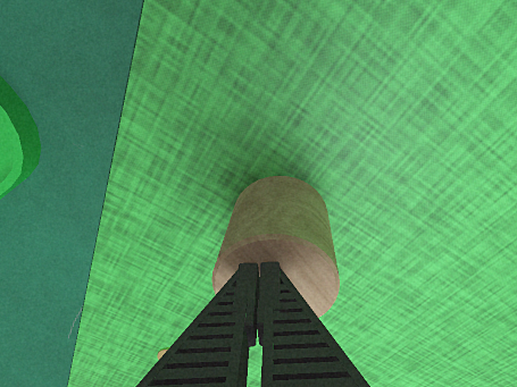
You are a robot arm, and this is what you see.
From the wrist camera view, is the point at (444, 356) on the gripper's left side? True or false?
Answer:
False
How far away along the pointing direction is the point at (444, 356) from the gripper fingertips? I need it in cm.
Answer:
Approximately 4.8 centimeters.
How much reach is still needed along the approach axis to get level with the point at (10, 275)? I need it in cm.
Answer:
It's 6.1 centimeters.
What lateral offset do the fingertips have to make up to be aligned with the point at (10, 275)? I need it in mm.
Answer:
Close to 157 millimeters left.
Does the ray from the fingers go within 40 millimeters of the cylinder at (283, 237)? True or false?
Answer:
True
